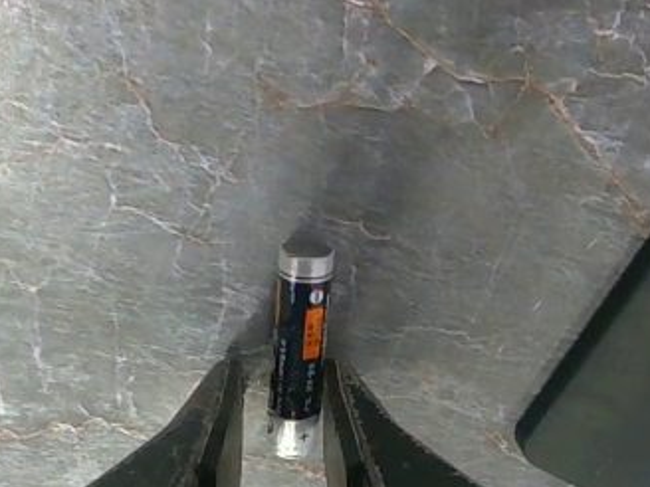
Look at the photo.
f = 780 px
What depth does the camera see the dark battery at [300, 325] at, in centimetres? 14.1 centimetres
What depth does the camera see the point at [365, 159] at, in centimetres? 13.6 centimetres
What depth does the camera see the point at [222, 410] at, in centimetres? 11.6 centimetres
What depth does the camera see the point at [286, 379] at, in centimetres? 14.5 centimetres
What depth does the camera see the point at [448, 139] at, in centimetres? 13.6 centimetres
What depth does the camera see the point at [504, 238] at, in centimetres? 14.3 centimetres
